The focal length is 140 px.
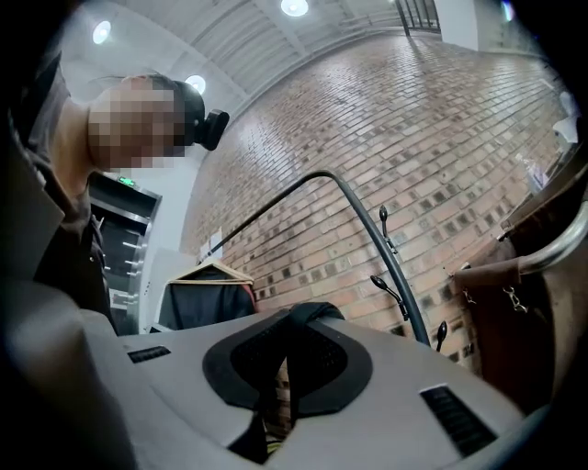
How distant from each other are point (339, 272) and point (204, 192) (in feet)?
7.388

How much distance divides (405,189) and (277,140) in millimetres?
1135

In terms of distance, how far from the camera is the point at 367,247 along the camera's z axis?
0.514m

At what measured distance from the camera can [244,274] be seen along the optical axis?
0.781 meters

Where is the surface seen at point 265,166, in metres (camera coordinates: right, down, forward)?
(-0.243, -0.576, 1.091)

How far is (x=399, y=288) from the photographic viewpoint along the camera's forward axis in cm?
23.9

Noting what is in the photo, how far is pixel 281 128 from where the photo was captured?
118.9 centimetres

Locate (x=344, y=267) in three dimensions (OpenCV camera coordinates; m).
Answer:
(0.200, 0.133, 0.539)

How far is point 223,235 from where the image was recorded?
1.135 meters

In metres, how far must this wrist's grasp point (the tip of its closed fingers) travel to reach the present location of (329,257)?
0.508

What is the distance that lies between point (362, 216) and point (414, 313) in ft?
0.820

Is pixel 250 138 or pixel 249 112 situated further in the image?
pixel 249 112

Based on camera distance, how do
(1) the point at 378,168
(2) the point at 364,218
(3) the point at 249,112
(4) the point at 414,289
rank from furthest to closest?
(3) the point at 249,112 → (1) the point at 378,168 → (4) the point at 414,289 → (2) the point at 364,218

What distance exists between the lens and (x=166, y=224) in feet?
6.277

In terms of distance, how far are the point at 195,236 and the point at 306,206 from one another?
158.7 centimetres

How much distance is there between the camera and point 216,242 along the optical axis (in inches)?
46.30

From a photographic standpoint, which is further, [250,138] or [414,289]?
[250,138]

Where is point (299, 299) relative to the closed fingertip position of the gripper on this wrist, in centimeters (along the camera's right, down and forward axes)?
(2.6, 24.5, 49.7)

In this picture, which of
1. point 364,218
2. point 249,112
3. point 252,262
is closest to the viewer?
point 364,218

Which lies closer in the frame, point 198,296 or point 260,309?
point 198,296

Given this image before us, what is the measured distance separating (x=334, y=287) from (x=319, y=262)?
4.99 inches

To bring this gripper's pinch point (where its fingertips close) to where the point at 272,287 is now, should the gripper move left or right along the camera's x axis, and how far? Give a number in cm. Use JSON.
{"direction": "left", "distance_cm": 11.1}

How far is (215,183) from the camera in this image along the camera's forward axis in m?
1.714

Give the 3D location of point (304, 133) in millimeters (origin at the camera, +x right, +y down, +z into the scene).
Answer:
(77, -804, 960)

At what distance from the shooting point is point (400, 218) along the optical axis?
47.0 centimetres

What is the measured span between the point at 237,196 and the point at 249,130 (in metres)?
1.321

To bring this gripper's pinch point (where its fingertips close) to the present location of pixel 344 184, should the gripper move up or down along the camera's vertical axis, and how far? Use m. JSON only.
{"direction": "up", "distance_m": 0.205}
